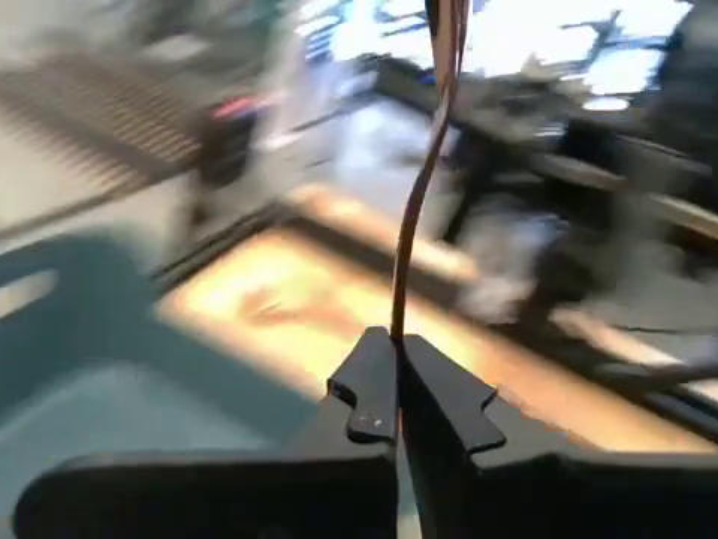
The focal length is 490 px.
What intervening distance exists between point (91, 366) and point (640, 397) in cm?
59.9

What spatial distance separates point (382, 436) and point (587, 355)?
62.7 centimetres

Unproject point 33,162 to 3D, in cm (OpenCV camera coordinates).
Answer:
(-144.3, -47.4, 212.6)

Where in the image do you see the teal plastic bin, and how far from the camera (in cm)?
(9, 406), 30.6 cm

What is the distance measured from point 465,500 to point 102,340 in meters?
0.355

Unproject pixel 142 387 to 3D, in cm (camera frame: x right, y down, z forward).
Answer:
(-16.4, 8.9, 36.4)

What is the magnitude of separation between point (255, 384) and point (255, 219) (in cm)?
31.3

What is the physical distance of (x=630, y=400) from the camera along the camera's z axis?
1.946ft

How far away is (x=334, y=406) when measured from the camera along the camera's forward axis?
0.070 m

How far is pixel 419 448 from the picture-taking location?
81mm

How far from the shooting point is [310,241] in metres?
0.642

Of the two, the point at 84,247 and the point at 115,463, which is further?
the point at 84,247

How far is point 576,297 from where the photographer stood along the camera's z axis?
0.580 m

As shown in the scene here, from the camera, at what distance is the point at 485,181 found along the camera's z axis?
3.684ft

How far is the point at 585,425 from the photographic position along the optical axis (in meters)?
0.523

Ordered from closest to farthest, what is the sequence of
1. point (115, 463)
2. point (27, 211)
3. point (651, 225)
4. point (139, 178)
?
1. point (115, 463)
2. point (651, 225)
3. point (27, 211)
4. point (139, 178)

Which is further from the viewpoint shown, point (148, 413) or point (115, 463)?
point (148, 413)

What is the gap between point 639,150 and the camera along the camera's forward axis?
0.235 m
